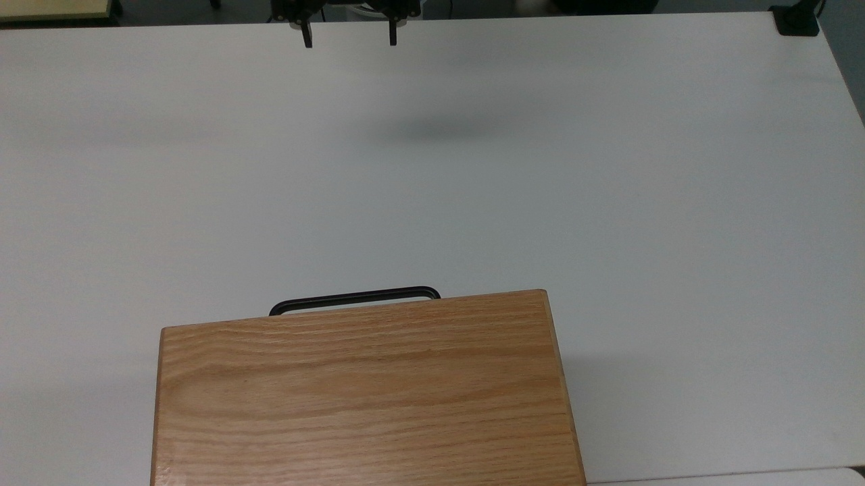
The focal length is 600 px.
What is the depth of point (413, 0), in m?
0.614
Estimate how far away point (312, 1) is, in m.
0.599
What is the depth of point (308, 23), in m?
0.649
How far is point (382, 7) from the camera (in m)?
0.614
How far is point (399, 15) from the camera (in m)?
0.633
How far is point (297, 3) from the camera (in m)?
0.630
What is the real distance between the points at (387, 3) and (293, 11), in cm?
9.8
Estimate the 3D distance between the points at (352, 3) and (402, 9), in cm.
5.3
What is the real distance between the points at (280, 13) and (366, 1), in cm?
9.1
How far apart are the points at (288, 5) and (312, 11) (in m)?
0.032
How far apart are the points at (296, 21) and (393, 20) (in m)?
0.102
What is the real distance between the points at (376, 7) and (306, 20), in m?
0.082
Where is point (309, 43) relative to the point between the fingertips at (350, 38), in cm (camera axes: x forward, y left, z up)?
-1.3, 4.4, -0.9
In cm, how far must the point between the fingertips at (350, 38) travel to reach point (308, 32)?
4.9
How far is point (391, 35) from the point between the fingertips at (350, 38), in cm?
5.0
